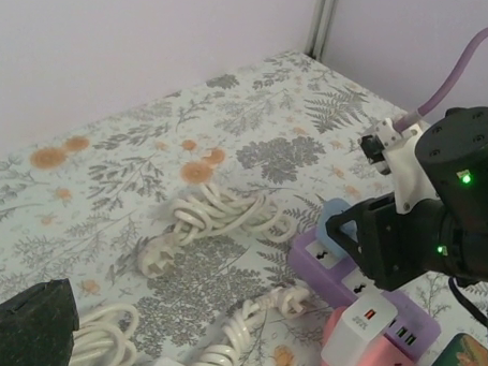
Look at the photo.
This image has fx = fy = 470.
**So in this frame, is the gripper off to the right or the left of the white charger at (x=370, y=315)?**
left

**is the light blue plug at (x=329, y=208) on the left or right of the robot's hand in this shot?**
right

**The white charger at (x=370, y=315) remains still. In the picture, must the light blue plug at (x=329, y=208) travel down or up to get to it?**
down

**If the gripper moves 10 inches forward, will its fingertips overshoot the white charger at (x=370, y=315)? Return a boolean.**
True

